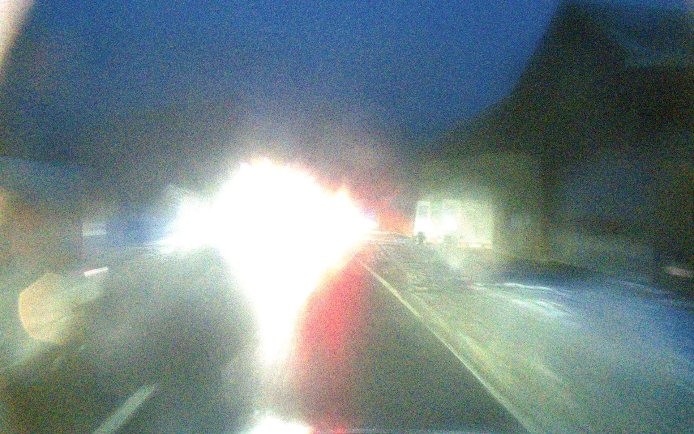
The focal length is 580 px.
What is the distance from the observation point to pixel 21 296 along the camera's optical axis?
4.63 metres

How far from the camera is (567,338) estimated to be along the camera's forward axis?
697cm

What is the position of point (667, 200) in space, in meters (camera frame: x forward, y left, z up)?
(15.96, -8.61, 0.34)

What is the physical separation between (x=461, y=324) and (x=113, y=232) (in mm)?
4498

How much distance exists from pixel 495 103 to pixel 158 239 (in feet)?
59.6

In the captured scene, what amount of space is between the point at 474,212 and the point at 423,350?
64.8ft

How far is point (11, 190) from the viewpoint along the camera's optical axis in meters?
4.68

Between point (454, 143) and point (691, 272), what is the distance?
21.9 m

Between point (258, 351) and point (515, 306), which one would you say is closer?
point (258, 351)

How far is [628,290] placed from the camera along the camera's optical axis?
12.0m

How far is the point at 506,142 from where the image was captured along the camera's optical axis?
26.5m

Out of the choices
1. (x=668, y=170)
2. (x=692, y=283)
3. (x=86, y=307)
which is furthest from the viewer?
(x=668, y=170)

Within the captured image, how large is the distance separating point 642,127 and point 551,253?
735 centimetres

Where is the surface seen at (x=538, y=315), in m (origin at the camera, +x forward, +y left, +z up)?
(8.50, -2.70, -1.42)

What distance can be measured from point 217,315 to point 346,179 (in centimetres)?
4460

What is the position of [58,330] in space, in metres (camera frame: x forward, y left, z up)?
(5.12, 2.58, -0.98)

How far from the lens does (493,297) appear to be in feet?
33.6

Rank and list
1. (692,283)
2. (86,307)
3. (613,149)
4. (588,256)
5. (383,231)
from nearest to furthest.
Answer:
1. (86,307)
2. (692,283)
3. (613,149)
4. (588,256)
5. (383,231)

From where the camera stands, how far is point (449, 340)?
7303 millimetres

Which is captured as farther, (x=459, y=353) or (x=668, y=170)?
(x=668, y=170)

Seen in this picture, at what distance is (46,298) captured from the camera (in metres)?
5.04

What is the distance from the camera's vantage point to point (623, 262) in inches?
735

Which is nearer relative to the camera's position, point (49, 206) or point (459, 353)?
point (49, 206)
